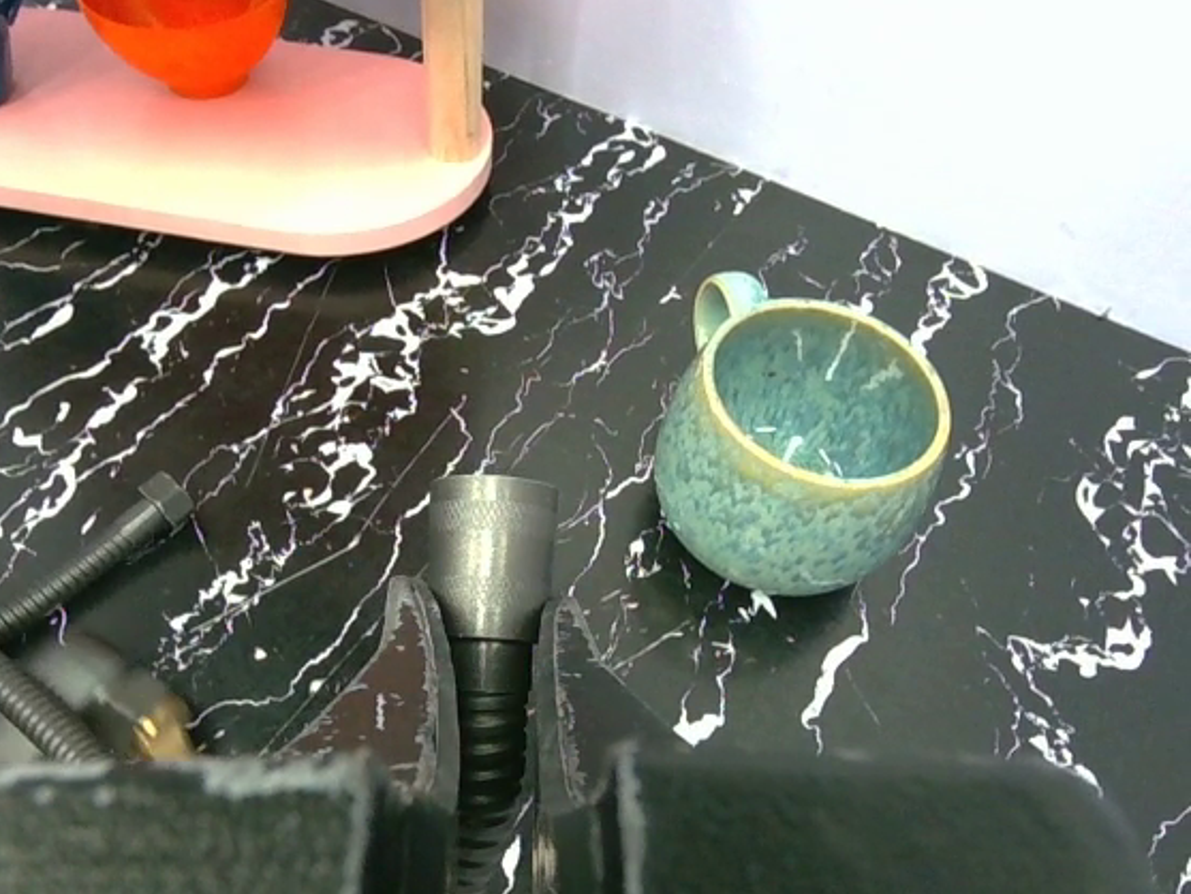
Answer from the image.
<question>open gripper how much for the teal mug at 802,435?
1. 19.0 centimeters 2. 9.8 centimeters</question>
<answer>2</answer>
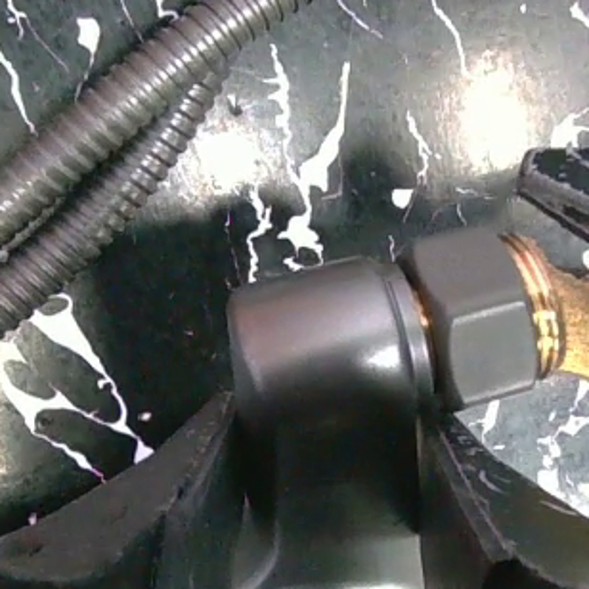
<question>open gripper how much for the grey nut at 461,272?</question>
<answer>1.5 centimeters</answer>
